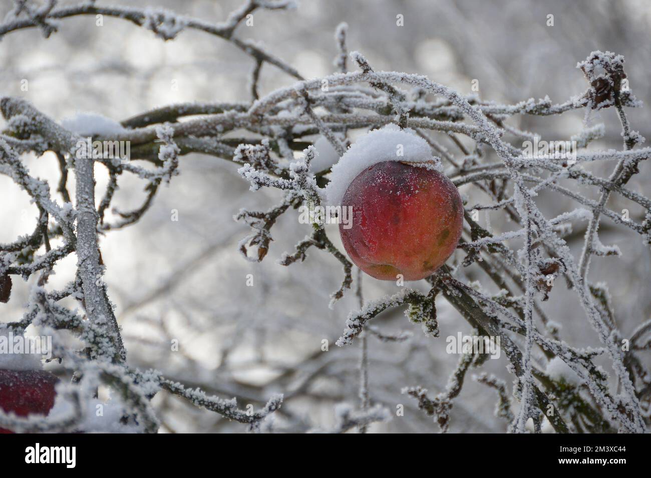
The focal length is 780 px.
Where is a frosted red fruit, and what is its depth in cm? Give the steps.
Pixel: (401, 220)
Edge pixels: (345, 250), (457, 190)
Apparent size = sqrt((457 - 345)^2 + (250 - 190)^2) = 127 px
Real size: about 7.0 cm
Depth = focal length * real size / apparent size = 780 * 7.0 / 127 = 43.0 cm
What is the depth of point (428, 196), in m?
0.430
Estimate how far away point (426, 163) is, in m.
0.443
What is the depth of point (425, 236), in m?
0.428
